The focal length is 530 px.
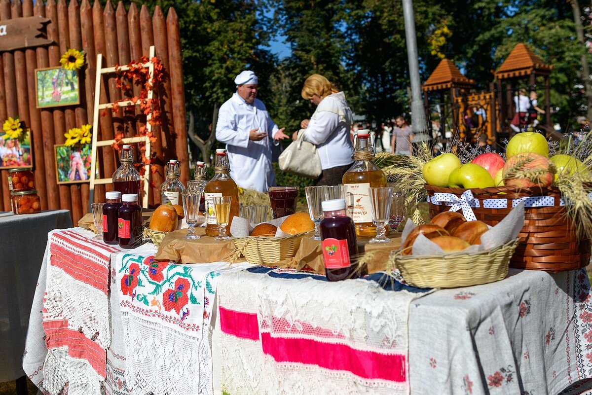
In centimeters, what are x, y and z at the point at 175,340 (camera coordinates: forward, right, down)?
(174, -39, 47)

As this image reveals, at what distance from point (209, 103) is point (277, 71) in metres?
2.58

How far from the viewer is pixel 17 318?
2918 millimetres

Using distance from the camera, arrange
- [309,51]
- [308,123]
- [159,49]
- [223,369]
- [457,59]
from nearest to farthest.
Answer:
1. [223,369]
2. [308,123]
3. [159,49]
4. [309,51]
5. [457,59]

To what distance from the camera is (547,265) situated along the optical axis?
56.7 inches

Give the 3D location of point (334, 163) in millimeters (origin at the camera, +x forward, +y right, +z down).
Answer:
(4004, 287, -256)

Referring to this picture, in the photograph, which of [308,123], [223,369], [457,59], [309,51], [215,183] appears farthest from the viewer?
[457,59]

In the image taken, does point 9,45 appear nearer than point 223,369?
No

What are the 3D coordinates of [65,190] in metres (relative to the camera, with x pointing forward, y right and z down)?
(5.65, -2.44, -0.07)

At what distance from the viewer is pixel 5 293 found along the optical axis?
285 cm

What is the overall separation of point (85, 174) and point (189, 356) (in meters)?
4.35

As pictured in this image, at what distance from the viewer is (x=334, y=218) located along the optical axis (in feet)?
4.48

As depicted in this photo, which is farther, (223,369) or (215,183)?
(215,183)

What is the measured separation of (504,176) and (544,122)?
1102cm

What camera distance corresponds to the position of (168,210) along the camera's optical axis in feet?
7.16

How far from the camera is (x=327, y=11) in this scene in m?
17.5

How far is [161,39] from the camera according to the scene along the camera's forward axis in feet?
17.0

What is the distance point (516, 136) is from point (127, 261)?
142 centimetres

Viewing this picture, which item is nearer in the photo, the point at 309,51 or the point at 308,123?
the point at 308,123

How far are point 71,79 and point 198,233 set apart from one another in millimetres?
4003

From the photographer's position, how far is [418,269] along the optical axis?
4.15 feet

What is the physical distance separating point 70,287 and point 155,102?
9.80 ft

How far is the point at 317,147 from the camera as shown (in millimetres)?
4051
